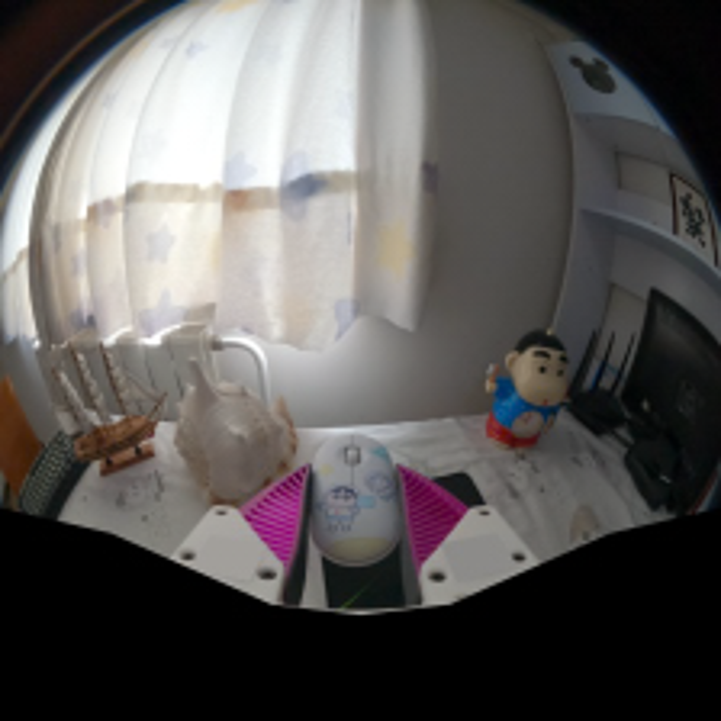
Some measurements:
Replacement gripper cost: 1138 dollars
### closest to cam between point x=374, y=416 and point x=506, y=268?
The closer one is point x=506, y=268.

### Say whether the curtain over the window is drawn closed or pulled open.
drawn closed

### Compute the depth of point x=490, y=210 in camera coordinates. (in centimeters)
55.7 centimetres, roughly.

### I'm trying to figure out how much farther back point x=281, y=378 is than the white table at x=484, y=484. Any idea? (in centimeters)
It's 30.5 centimetres deeper.

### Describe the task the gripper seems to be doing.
picking up a computer mouse

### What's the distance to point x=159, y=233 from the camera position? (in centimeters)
Estimated at 43.5 centimetres.

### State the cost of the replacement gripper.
1138 dollars

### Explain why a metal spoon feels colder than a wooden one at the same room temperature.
Metal conducts heat away from your hand faster than wood does.

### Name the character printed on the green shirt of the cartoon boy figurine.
The cartoon boy figurine's shirt is blue, not green.

